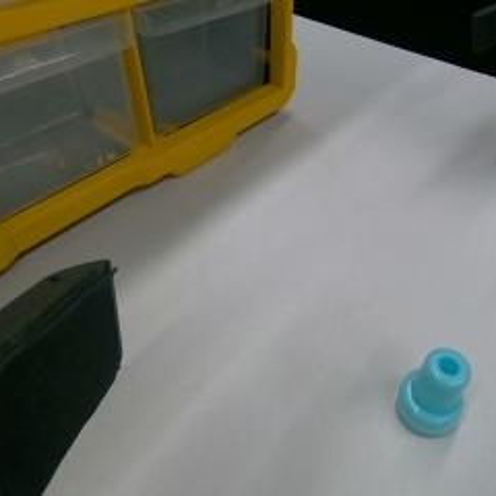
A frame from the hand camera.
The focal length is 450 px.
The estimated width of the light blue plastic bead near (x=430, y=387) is 0.024 meters.
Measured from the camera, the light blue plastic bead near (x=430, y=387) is 0.170 meters away.
